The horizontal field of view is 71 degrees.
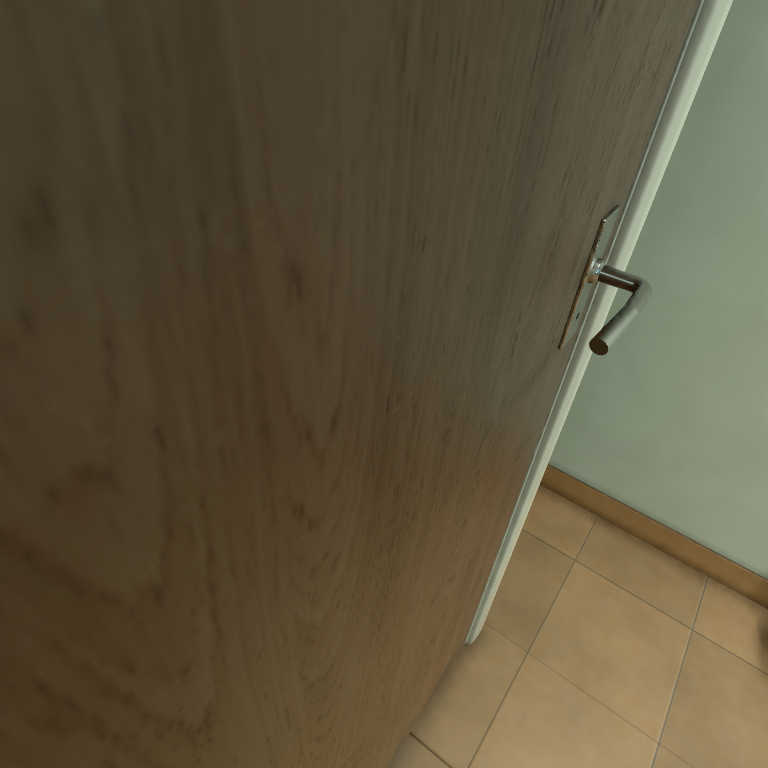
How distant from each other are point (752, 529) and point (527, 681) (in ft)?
2.12

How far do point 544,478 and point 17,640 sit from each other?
157.6 cm

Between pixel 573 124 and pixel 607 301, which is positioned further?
pixel 607 301

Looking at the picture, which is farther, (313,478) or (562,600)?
(562,600)

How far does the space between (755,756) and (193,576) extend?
56.52 inches

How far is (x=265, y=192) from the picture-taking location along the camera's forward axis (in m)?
0.14

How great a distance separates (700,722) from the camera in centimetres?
115.9

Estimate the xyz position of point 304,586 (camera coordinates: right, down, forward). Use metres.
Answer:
(-0.042, 0.108, 0.285)

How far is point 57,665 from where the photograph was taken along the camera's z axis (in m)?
0.16

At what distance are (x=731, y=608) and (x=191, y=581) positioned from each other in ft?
5.18

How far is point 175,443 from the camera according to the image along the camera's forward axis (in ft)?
0.51

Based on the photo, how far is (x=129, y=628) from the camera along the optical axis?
0.18 metres

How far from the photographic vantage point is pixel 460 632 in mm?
1065

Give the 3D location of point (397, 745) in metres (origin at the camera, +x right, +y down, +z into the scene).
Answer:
(0.026, 0.688, 1.021)

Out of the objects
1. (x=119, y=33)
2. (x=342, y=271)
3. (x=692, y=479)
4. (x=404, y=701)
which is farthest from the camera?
(x=692, y=479)

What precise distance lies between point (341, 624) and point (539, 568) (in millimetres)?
1172

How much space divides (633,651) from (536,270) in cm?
122.8

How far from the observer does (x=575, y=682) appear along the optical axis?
3.956ft

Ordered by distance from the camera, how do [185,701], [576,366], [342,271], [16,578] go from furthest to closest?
1. [576,366]
2. [185,701]
3. [342,271]
4. [16,578]

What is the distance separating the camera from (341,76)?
14.6 cm

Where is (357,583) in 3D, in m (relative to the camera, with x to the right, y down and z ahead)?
(-0.018, 0.134, 0.360)

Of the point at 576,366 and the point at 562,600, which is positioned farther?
the point at 562,600

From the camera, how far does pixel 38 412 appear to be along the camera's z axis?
11.6 cm
